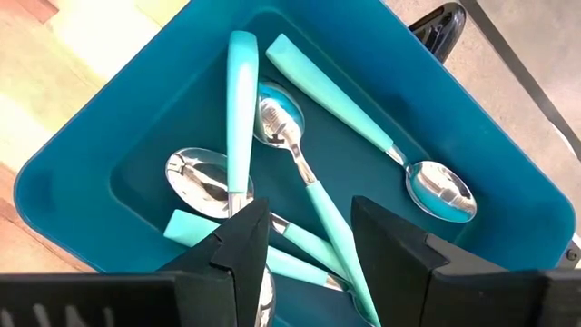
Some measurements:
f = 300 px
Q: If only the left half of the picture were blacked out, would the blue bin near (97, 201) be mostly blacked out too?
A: yes
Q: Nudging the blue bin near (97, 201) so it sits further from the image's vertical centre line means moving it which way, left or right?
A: left
